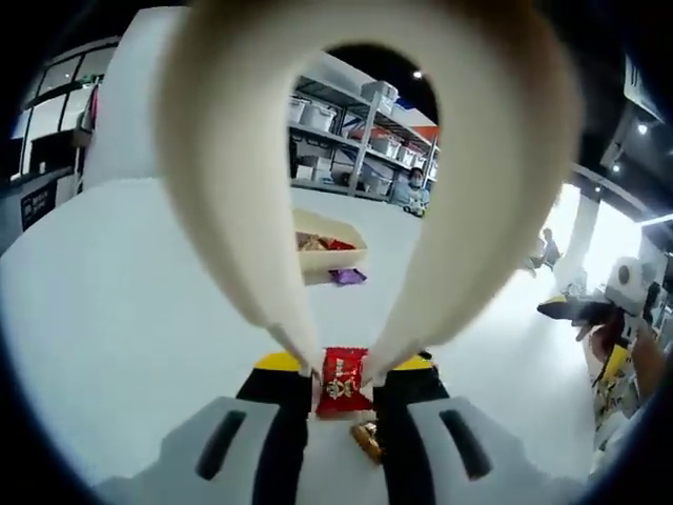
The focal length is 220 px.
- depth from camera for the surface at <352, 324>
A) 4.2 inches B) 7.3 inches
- B)
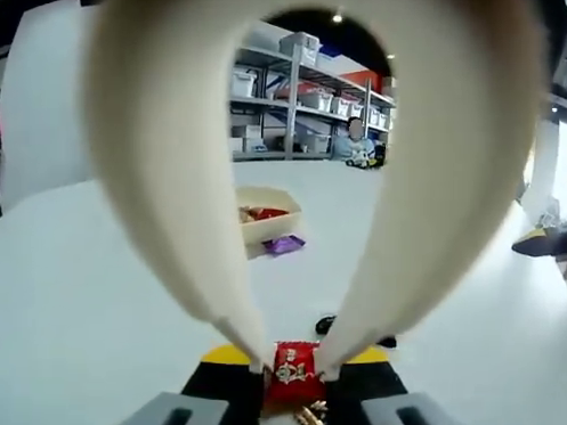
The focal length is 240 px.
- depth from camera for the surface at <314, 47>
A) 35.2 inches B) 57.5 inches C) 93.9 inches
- C)
